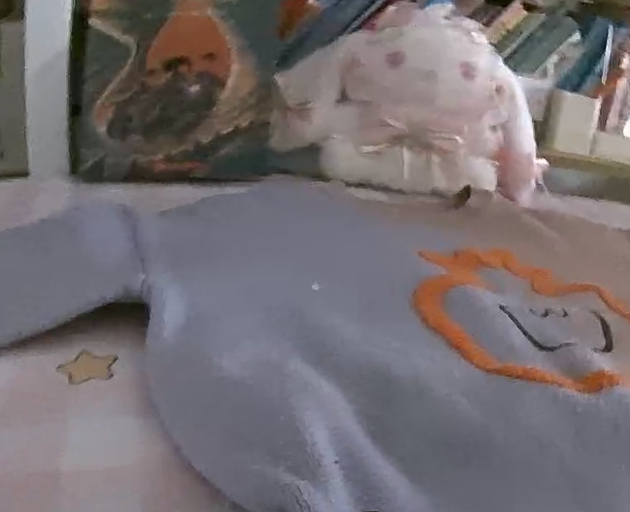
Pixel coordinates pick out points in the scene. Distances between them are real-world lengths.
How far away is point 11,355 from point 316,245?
18.2cm

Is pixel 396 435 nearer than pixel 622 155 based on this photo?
Yes

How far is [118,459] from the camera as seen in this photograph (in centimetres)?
19.1

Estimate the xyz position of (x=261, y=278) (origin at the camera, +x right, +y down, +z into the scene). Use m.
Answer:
(-0.026, 0.011, 0.308)

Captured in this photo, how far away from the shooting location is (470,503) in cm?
17.0

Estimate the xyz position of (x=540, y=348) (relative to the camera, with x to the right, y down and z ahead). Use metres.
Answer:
(0.105, 0.041, 0.274)

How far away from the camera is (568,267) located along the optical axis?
0.39 meters

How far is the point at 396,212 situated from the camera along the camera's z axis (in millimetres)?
454

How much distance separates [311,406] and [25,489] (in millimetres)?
99

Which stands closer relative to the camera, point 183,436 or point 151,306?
point 183,436

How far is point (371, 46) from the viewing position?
1.717ft

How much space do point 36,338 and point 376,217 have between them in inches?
9.62

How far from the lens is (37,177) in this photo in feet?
1.72

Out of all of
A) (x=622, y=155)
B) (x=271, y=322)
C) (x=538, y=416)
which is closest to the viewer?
(x=538, y=416)

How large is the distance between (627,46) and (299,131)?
1.553 ft

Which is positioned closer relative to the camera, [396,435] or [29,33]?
[396,435]

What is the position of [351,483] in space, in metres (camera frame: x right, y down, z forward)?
(0.010, 0.064, 0.167)

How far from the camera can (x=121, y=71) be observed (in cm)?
50.1

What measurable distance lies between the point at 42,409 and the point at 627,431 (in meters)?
0.22

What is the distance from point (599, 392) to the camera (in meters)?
0.23

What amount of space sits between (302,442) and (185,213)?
0.781ft

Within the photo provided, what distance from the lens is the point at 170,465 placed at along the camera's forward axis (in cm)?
19.1

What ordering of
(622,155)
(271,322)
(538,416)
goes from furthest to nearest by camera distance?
(622,155) > (271,322) > (538,416)
